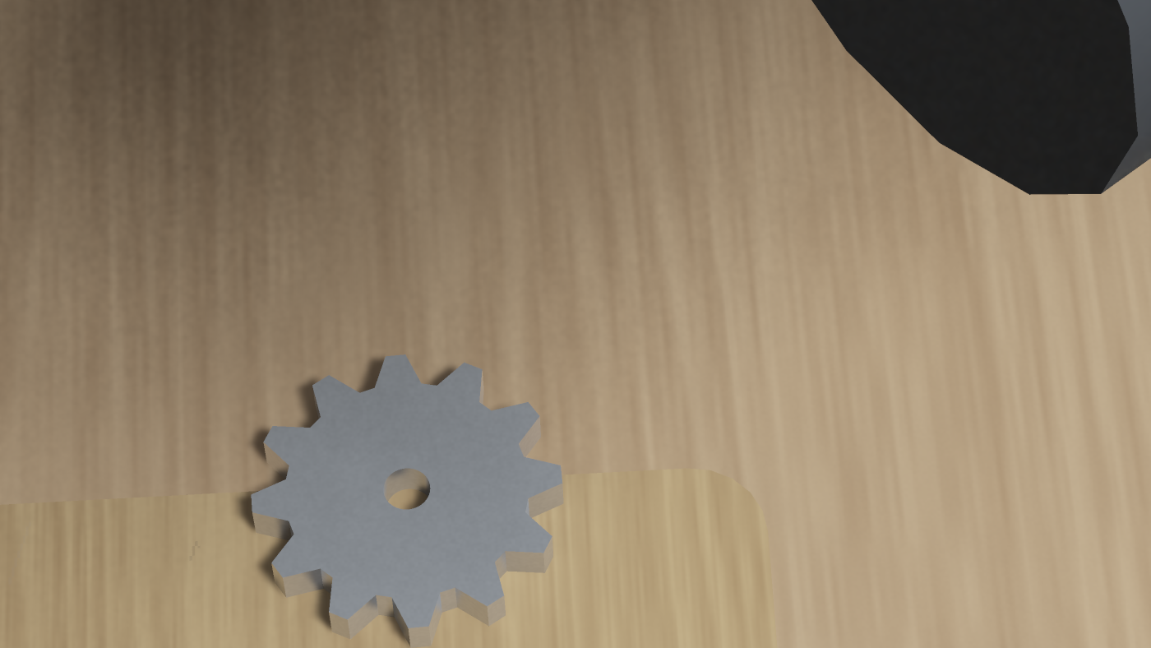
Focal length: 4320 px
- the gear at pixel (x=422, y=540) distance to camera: 0.704 meters
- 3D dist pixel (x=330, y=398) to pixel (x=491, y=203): 0.051 meters
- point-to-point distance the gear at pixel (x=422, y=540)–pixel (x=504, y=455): 0.021 meters
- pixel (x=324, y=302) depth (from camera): 0.736 meters
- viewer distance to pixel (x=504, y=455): 0.712 meters
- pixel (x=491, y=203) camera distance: 0.746 meters
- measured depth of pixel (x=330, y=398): 0.718 meters
